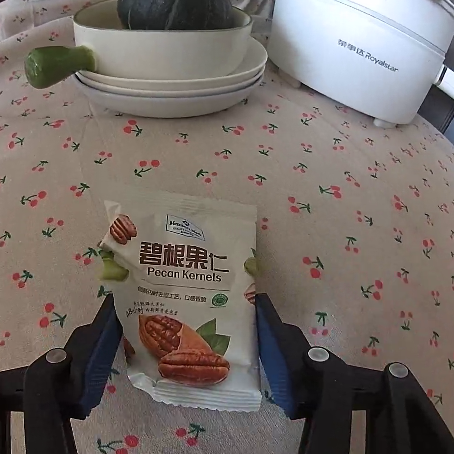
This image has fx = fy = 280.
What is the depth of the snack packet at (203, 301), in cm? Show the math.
Actual span ~ 5.6 cm
Endpoints: (114, 304), (254, 300)
Apparent span = sqrt((254 - 114)**2 + (304 - 300)**2) = 140 px
Depth = focal length * actual span / apparent span = 280 * 5.6 / 140 = 11.2 cm
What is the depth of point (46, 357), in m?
0.07
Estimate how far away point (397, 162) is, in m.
0.21
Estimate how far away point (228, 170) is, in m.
0.18
